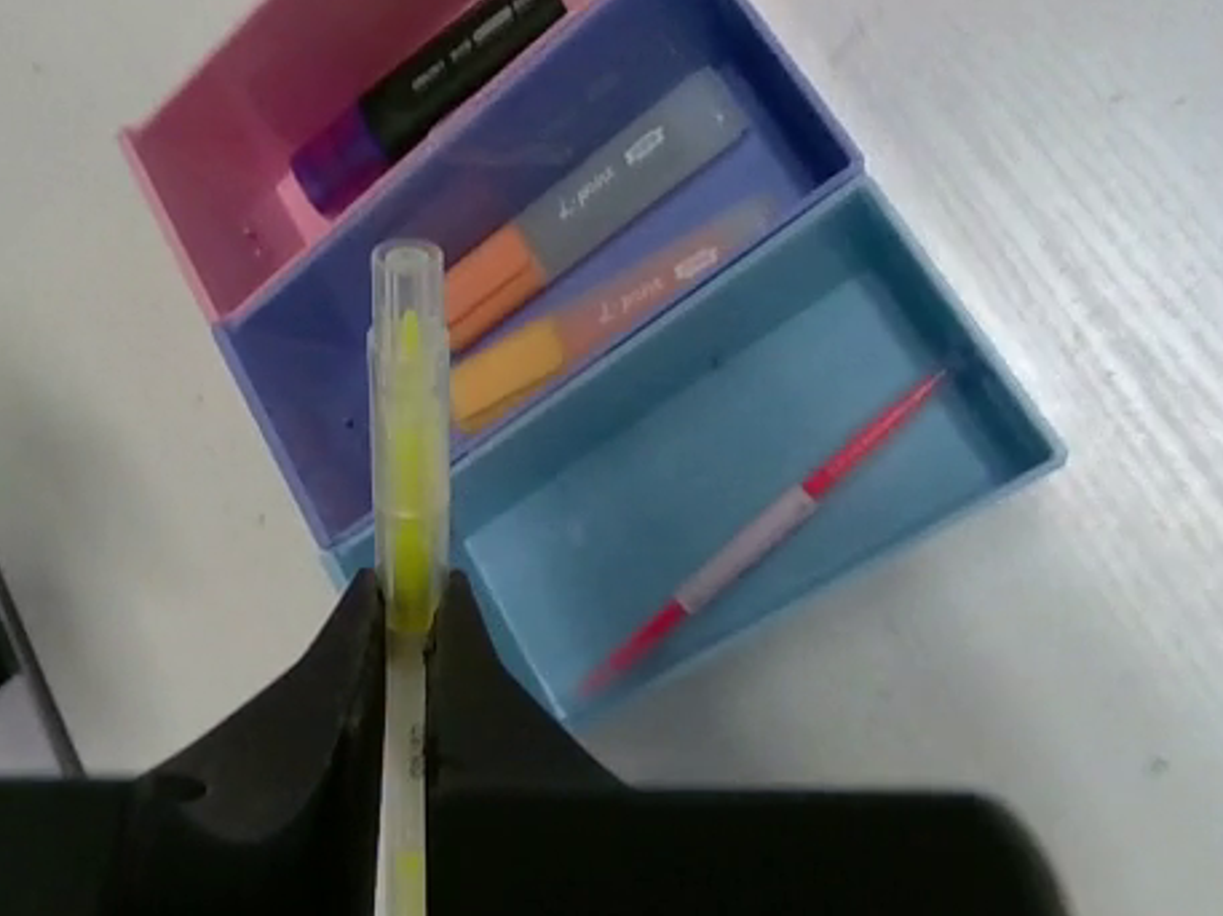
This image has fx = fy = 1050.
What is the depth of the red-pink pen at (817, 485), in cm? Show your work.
True size: about 14.1 cm
Edge pixels: (585, 692), (945, 372)
Size in the image = sqrt((945 - 585)^2 + (692 - 372)^2) = 482 px
Depth = focal length * true size / size in the image = 1050 * 14.1 / 482 = 30.7 cm
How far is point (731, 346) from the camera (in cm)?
29.8
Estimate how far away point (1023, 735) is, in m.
0.28
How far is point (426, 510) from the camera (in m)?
0.13
